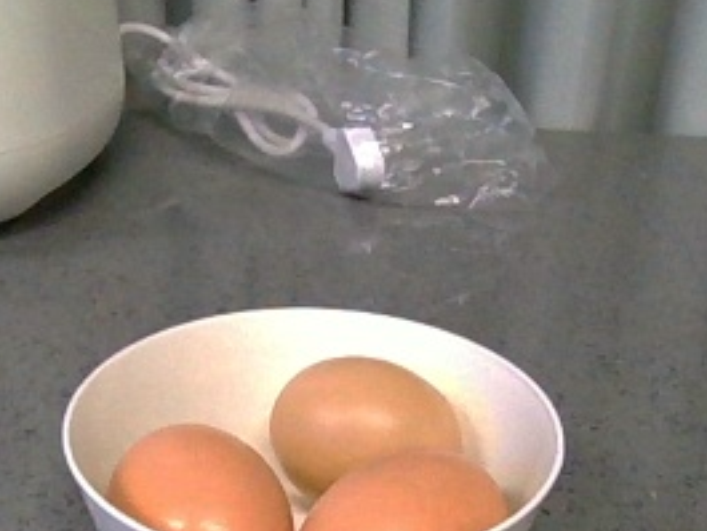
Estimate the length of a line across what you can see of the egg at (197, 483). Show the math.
Actual size: about 4.4 cm
Endpoints: (123, 454), (291, 521)
Size in pixels = sqrt((291 - 123)^2 + (521 - 454)^2) = 181 px
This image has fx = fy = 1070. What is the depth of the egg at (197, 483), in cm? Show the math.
Distance = focal length * actual size / size in pixels = 1070 * 4.4 / 181 = 26.0 cm
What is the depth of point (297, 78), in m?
0.570
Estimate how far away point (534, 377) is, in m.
0.375
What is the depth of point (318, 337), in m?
0.302
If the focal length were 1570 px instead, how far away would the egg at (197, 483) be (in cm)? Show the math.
Distance = focal length * actual size / size in pixels = 1570 * 4.4 / 181 = 38.2 cm
